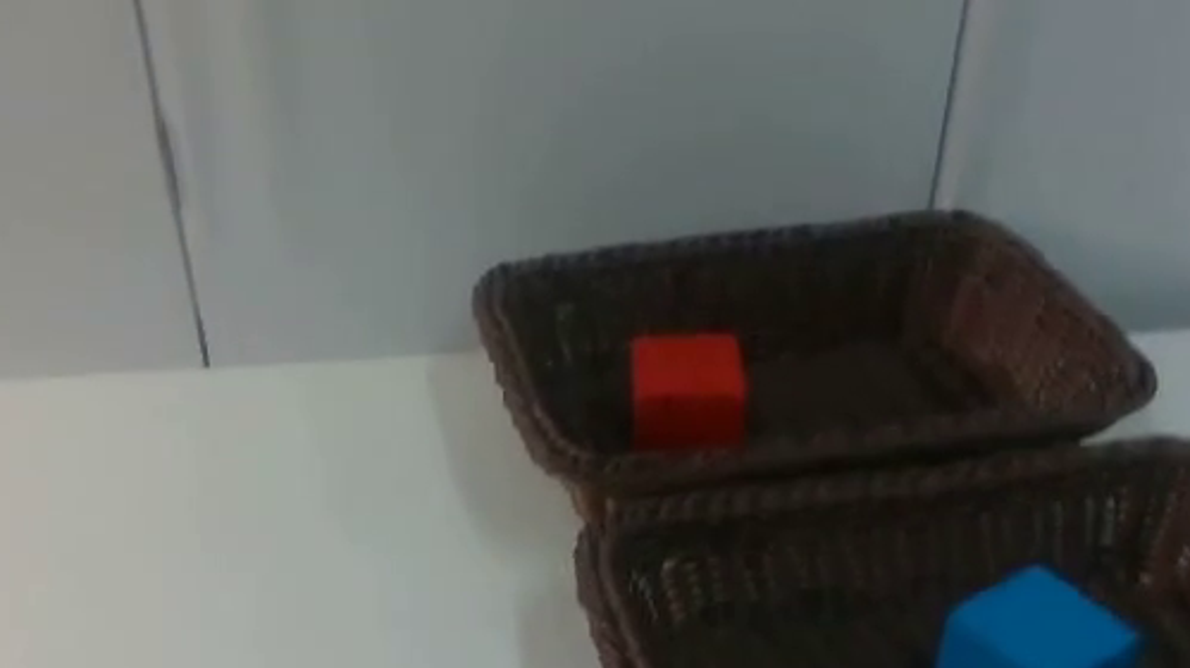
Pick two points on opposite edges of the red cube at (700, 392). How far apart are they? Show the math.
Physical span ≈ 5.1 cm
Edges: (633, 392), (745, 392)
Span in pixels = 745 - 633 = 112 px
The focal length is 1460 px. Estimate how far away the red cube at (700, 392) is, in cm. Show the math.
Distance = focal length × physical span / span in pixels = 1460 × 5.1 / 112 = 66.5 cm
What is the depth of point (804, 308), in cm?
78.4
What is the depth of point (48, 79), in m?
0.693
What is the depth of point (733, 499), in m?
0.604
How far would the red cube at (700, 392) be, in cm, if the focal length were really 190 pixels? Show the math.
Distance = focal length × physical span / span in pixels = 190 × 5.1 / 112 = 8.7 cm
